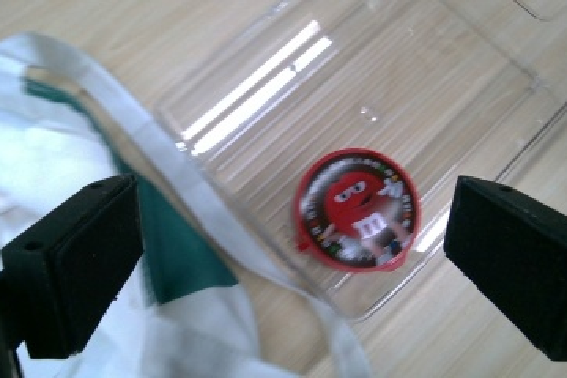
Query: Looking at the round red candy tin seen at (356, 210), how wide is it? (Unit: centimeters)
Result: Probably around 6.3 centimeters.
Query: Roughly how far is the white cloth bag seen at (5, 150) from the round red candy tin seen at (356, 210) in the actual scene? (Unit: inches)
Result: It comes to 8.4 inches.
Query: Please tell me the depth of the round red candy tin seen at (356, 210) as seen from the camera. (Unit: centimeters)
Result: About 17.0 centimeters from the camera.
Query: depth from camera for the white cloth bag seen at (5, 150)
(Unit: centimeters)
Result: Its depth is about 20.9 centimeters.
